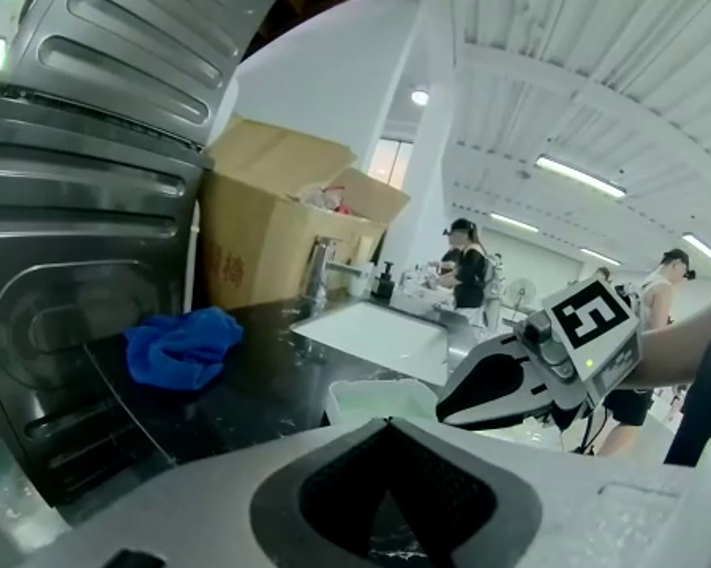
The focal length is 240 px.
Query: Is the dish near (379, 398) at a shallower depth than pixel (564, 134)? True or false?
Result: true
